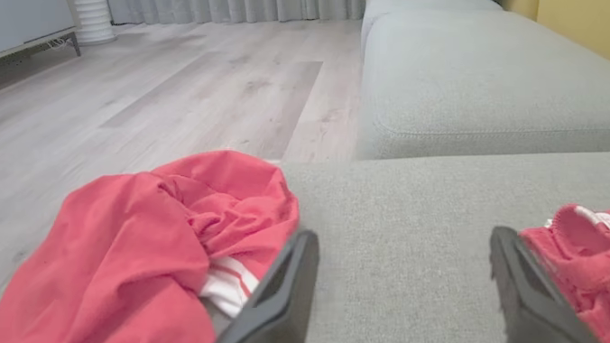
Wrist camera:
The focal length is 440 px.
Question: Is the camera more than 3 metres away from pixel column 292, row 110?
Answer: no

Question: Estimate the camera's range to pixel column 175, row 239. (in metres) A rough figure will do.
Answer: It's roughly 0.3 metres from the lens.

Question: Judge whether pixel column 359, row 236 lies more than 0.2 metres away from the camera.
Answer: yes

